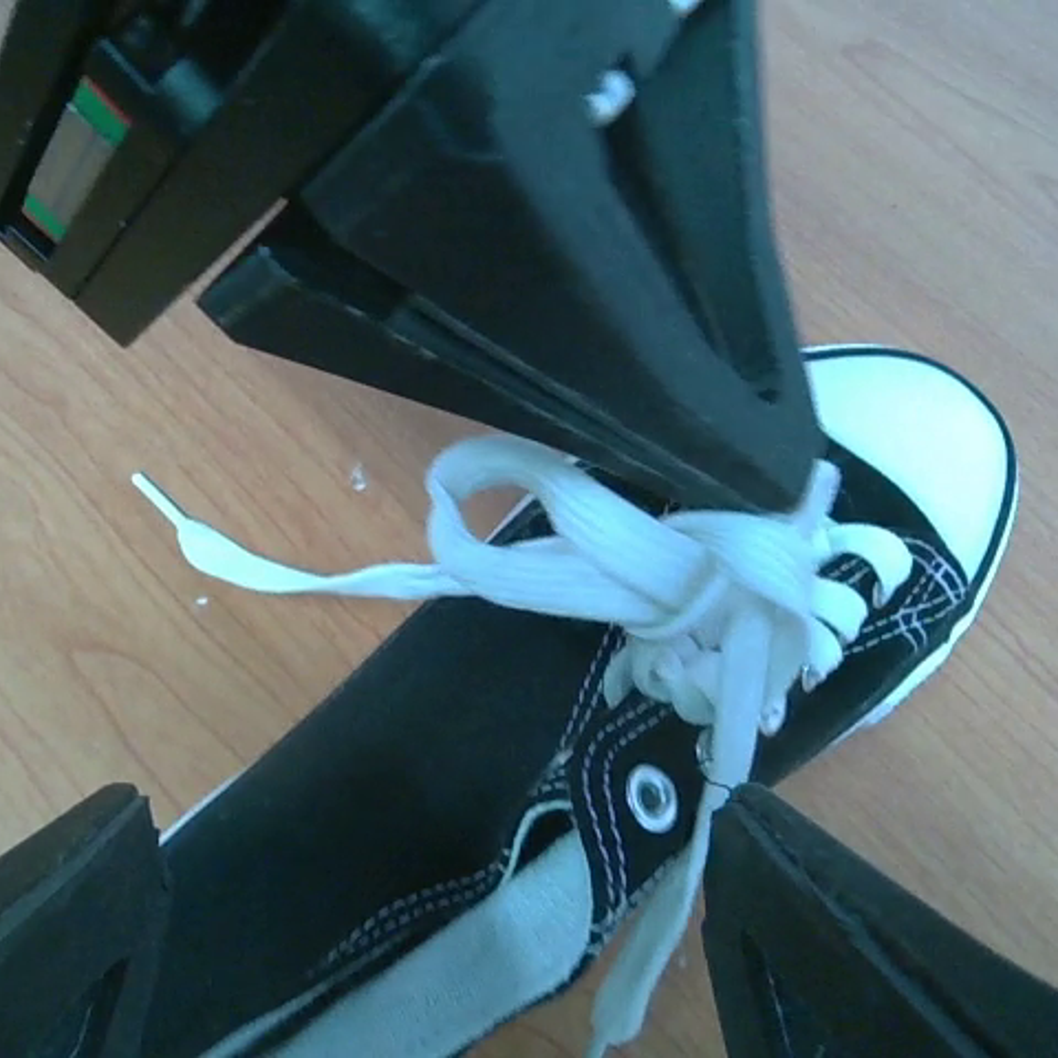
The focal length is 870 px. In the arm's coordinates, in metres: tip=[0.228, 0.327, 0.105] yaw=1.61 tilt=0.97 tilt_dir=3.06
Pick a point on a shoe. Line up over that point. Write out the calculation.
Shoe: at (503, 792)
Where the gripper would land: (377, 893)
Gap right in the picture: about 0.023 m
Gap up in the picture: about 0.018 m
Picture right, in the arm's axes = (cos(yaw), sin(yaw)) = (cos(1.61), sin(1.61)) = (-0.039, 0.999)
Picture up, in the arm's axes = (-sin(yaw), cos(yaw)) = (-0.999, -0.039)
Move = gap right * picture right + gap up * picture up = 0.023 * (-0.039, 0.999) + 0.018 * (-0.999, -0.039) = (-0.019, 0.022) m
New position = tip + move = (0.228, 0.327) + (-0.019, 0.022) = (0.209, 0.349) m
Distance to move = sqrt((-0.019)^2 + 0.022^2) = 0.029 m
Lined up before moving (within 0.02 m)? 0.029 >= 0.02, so no
